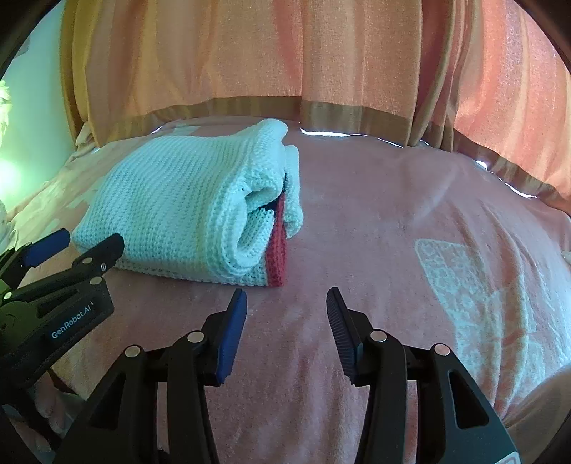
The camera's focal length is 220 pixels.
Distance from camera to point (389, 248) minus distance to point (273, 327): what is it, in inches?
2.2
which of point (213, 339) and the pink bed at (393, 232) does the camera see from farther away
pink bed at (393, 232)
Tell me if point (226, 400) is nearer to the camera than 6.3 inches. (yes/no)
Yes
i need the depth for point (460, 135)
Use inches.
16.0
Is it more than 11 inches from the camera to point (205, 295)? (yes/no)
No
How far off is point (257, 169) from whoever took this picture, in inches?
5.7
Find the distance between the pink bed at (393, 232) and point (213, 339). Use inches.
8.2
